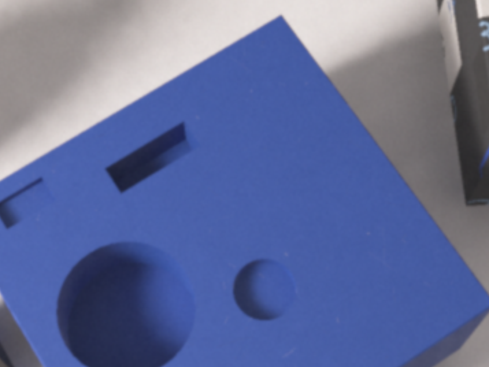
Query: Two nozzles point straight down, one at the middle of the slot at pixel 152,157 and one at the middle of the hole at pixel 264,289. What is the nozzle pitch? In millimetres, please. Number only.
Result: 48
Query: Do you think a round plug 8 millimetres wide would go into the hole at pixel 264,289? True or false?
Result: true
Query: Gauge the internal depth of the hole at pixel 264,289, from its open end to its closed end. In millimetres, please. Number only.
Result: 5
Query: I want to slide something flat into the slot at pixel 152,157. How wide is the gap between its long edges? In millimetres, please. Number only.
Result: 9
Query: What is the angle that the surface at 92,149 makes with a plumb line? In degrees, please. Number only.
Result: 90
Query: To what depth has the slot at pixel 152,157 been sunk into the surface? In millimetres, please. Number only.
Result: 14
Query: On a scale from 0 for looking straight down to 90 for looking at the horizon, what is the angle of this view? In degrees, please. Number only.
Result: 19
